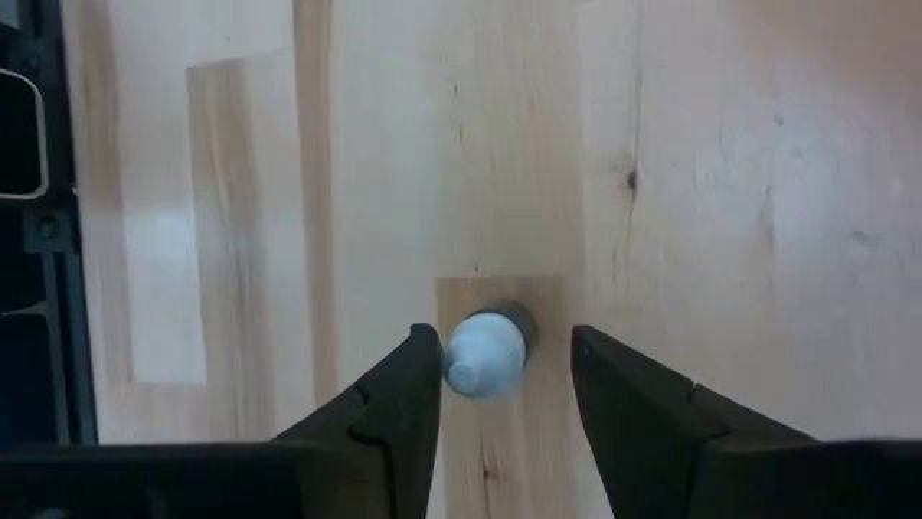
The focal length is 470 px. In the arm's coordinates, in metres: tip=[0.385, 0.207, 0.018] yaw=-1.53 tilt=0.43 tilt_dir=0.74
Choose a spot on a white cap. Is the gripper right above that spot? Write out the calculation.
White cap: pixel (484, 353)
Going straight down, the gripper lands at: (507, 341)
Gap right in the picture ≈ 0.000 m
Gap up in the picture ≈ 0.002 m
Picture right, in the arm's axes = (cos(yaw), sin(yaw)) = (cos(-1.53), sin(-1.53)) = (0.041, -0.999)
Picture up, in the arm's axes = (-sin(yaw), cos(yaw)) = (0.999, 0.041)
Move = gap right · picture right + gap up · picture up = 0.000 · (0.041, -0.999) + 0.002 · (0.999, 0.041) = (0.002, 0.000) m
Target = tip + move = (0.385, 0.207) + (0.002, 0.000) = (0.387, 0.207) m
Length of the move = √(0.002² + 0.000²) = 0.002 m
Lined up (within 0.02 m)? 0.002 < 0.02, so yes
